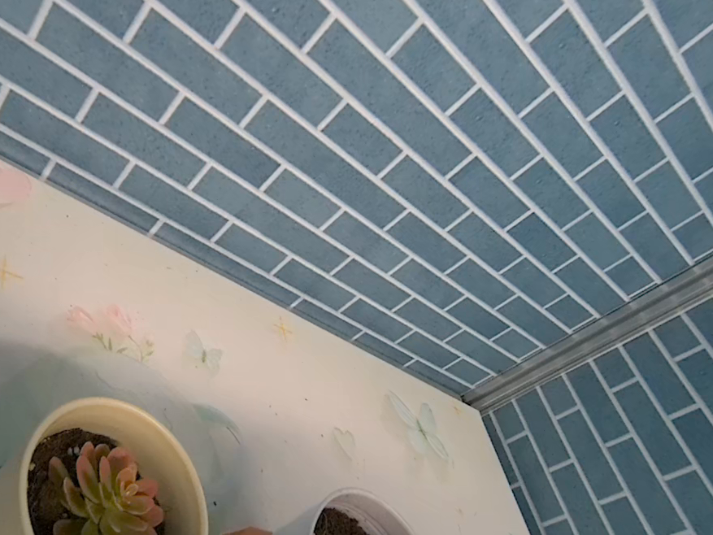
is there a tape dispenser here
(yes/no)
no
Tell me the distance from the viewpoint to the spot at <228, 70>.
18.6 in
Locate a succulent and estimate the distance from the camera (inches).
<108, 511>, 9.3 in
